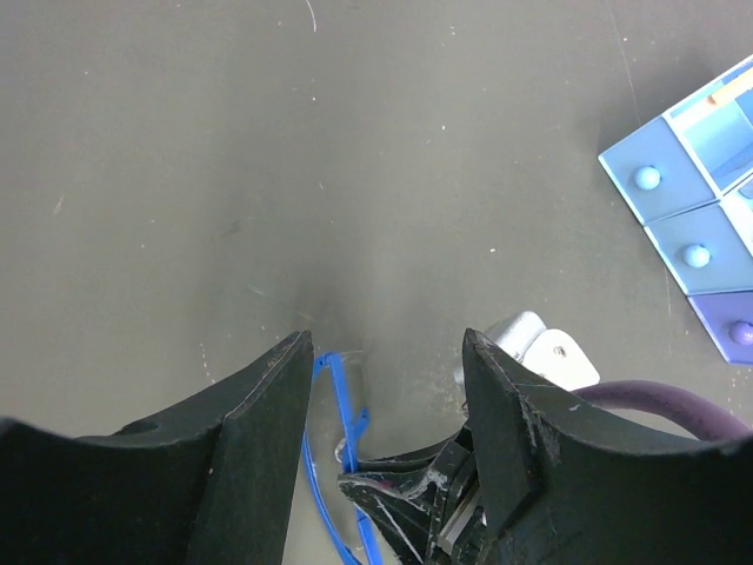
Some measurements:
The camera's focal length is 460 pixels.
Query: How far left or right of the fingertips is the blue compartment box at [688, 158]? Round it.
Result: right 22cm
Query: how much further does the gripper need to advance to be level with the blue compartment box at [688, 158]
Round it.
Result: 20cm
